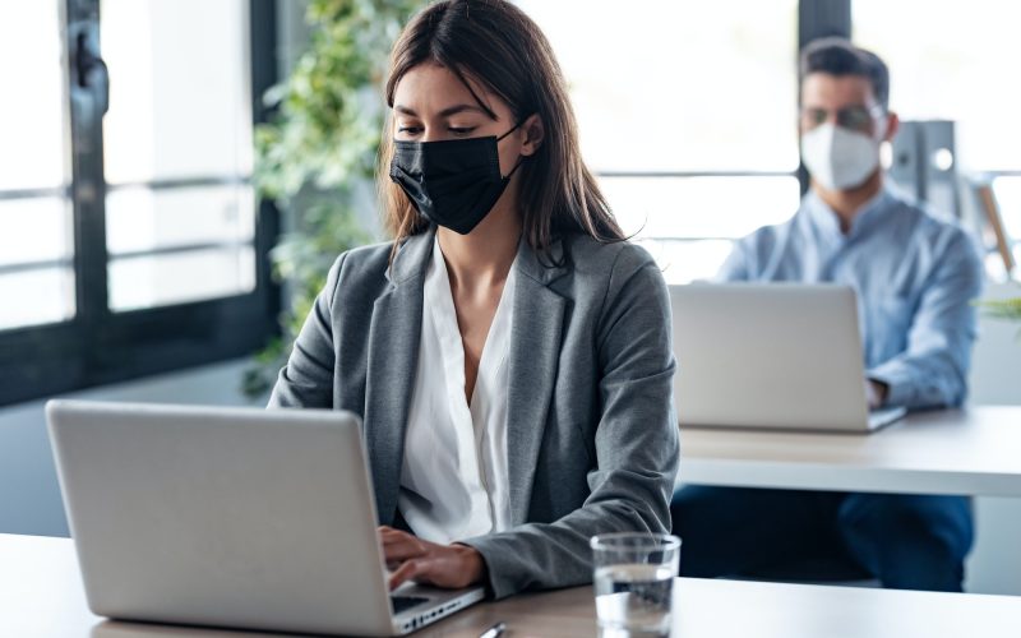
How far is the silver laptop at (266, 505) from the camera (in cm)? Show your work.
Edges: (82, 573), (484, 590)
Real size ≈ 33.6 cm
Size in the image = √((484 − 82)² + (590 − 573)²) = 402 px
Focal length ≈ 1440 px
Depth = focal length × real size / size in the image = 1440 × 33.6 / 402 = 120.4 cm
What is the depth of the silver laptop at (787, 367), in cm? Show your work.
Edges: (675, 408), (906, 411)
Real size ≈ 37.8 cm
Size in the image = √((906 − 675)² + (411 − 408)²) = 231 px
Depth = focal length × real size / size in the image = 1440 × 37.8 / 231 = 235.6 cm
